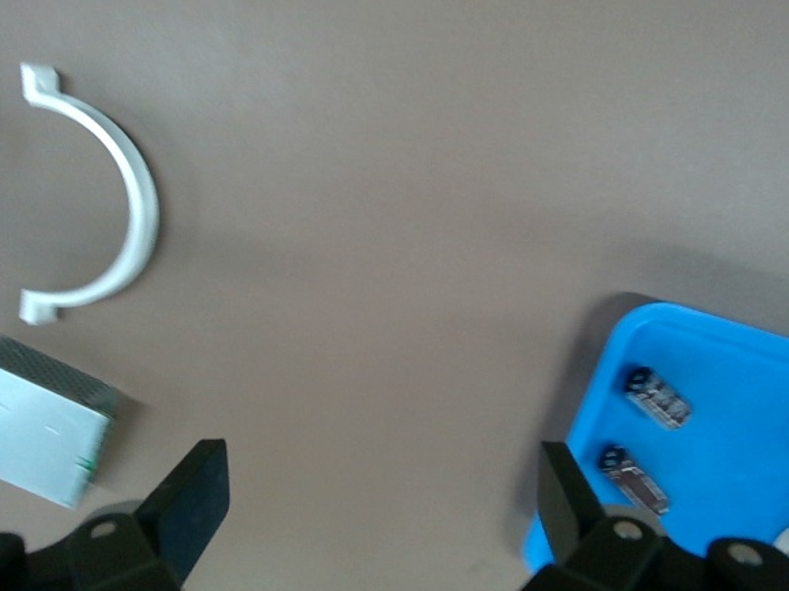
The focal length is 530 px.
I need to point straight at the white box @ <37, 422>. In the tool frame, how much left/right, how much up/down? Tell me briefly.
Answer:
It's 29.6 cm left and 8.4 cm down.
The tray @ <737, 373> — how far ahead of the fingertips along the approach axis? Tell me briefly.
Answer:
26.3 cm in the pointing direction.
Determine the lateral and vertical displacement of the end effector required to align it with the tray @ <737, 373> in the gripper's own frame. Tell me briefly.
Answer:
Go 27.4 cm right and 4.6 cm down.
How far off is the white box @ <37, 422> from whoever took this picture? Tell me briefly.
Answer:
42.3 cm or so.
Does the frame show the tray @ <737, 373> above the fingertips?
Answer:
Yes.
